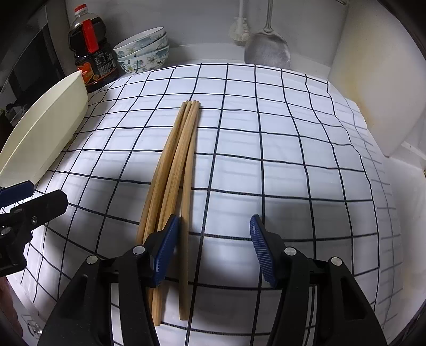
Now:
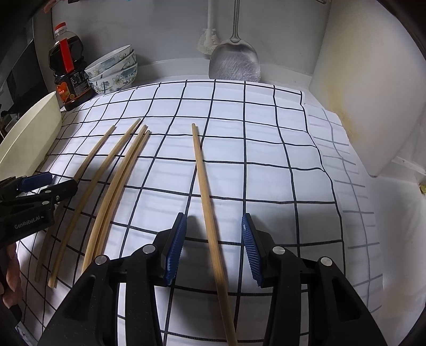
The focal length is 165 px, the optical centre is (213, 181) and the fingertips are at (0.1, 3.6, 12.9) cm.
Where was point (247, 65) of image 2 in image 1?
[279, 54]
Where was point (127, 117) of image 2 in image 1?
[173, 94]
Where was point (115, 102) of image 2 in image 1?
[154, 80]
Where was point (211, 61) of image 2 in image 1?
[245, 48]
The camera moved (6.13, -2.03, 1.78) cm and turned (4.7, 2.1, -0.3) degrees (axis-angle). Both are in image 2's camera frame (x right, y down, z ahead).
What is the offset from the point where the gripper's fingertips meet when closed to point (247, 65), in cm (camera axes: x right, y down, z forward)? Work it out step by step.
In image 1: (279, 54)
Lens distortion: too large to triangulate
Depth ≈ 22.7 cm
Right of the camera ≈ 5.8 cm
Down from the camera ≈ -20.1 cm
Offset = (right, down, depth) − fingertips = (5.8, -20.1, 22.7) − (0.1, 3.6, 12.9) = (5.7, -23.7, 9.8) cm
Would the fingertips close on that exact spot? no
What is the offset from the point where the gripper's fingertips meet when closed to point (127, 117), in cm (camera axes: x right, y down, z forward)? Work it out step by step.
In image 1: (173, 94)
Lens distortion: too large to triangulate
Depth ≈ 21.5 cm
Right of the camera ≈ -13.3 cm
Down from the camera ≈ -9.9 cm
Offset = (right, down, depth) − fingertips = (-13.3, -9.9, 21.5) − (0.1, 3.6, 12.9) = (-13.4, -13.5, 8.6) cm
Would the fingertips close on that exact spot? no
